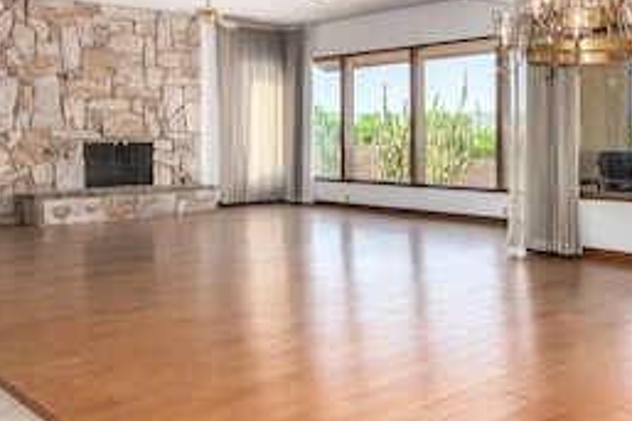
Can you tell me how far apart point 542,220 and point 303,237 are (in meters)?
2.70

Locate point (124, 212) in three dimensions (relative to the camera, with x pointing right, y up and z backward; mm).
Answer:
(-2488, 14, -10426)

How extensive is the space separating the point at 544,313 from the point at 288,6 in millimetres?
6584

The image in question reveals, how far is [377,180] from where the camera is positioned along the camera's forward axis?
11.1m

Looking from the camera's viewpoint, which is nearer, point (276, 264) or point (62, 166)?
point (276, 264)

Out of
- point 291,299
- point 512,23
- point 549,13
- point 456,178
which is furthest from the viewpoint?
point 456,178

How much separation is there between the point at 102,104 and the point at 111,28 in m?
1.05

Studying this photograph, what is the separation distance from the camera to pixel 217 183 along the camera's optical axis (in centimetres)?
1170

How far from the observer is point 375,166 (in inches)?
441

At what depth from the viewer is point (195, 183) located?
11.4 meters

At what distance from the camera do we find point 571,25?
11.3ft

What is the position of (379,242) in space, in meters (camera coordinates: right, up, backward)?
(0.72, -0.32, -7.96)

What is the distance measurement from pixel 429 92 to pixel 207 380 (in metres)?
7.27

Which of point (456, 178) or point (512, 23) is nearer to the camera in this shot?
point (512, 23)

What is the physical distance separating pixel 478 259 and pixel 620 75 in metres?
2.25

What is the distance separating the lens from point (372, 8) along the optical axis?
10224 millimetres

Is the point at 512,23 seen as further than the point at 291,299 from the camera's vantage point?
No

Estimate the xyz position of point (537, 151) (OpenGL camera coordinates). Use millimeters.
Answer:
(2230, 593, -7116)

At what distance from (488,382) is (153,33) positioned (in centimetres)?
858

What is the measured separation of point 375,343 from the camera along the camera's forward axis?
4.25 metres

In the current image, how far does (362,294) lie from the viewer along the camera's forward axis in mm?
5476

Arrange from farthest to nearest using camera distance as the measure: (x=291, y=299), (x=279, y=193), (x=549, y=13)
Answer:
(x=279, y=193), (x=291, y=299), (x=549, y=13)

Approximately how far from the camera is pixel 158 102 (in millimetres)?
10970
